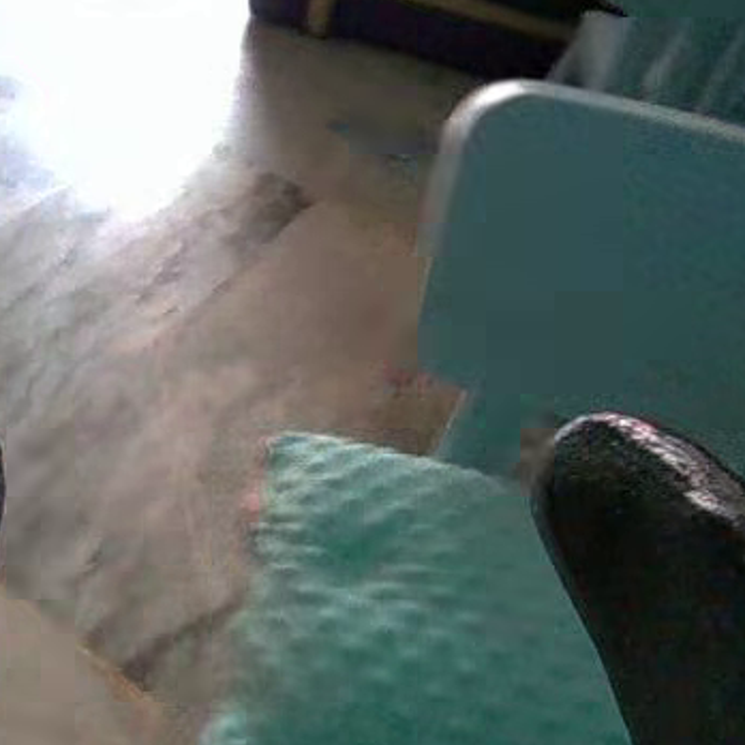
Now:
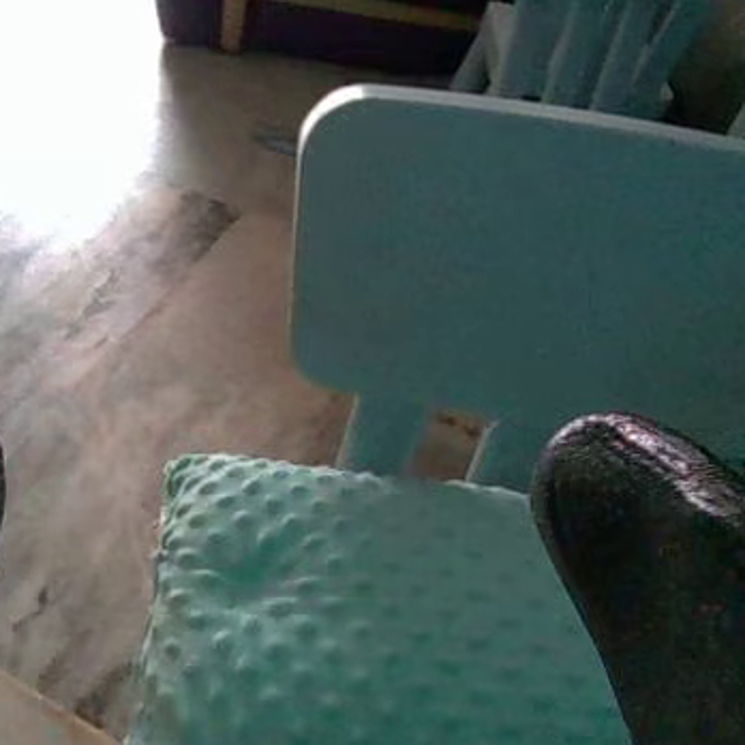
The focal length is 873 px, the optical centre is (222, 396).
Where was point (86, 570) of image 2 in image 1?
[140, 536]
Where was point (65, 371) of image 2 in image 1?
[131, 337]
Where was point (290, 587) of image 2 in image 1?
[396, 573]
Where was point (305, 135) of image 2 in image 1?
[460, 126]
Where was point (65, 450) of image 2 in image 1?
[125, 415]
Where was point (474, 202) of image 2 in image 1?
[623, 210]
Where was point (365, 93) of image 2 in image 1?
[525, 89]
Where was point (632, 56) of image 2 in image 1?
[736, 81]
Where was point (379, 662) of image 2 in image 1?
[487, 657]
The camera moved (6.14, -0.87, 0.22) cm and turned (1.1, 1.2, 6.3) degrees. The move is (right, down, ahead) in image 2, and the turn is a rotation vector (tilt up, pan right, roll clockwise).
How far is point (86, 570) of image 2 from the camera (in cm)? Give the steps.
In image 1: (140, 536)
Lens distortion: small
Corrected for the turn = (140, 536) rotated by (-1.1, -1.2, -6.3) degrees = (138, 563)
Shift in x = 138 − 86 = 52 px
Pixels from centre = 138 − 222 = -84 px
Depth = (focal length × move right − pixels from centre × move ahead) / shift = (873 × 6.14 − (-84) × 0.22) / 52 = (5360.22 − (-18.48)) / 52 = 5378.7 / 52 = 103.4 cm
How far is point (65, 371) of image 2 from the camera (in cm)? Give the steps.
In image 1: (131, 337)
Lens distortion: small
Corrected for the turn = (131, 337) rotated by (-1.1, -1.2, -6.3) degrees = (108, 365)
Shift in x = 108 − 65 = 43 px
Pixels from centre = 108 − 222 = -114 px
Depth = (focal length × move right − pixels from centre × move ahead) / shift = (873 × 6.14 − (-114) × 0.22) / 43 = (5360.22 − (-25.08)) / 43 = 5385.3 / 43 = 125.2 cm
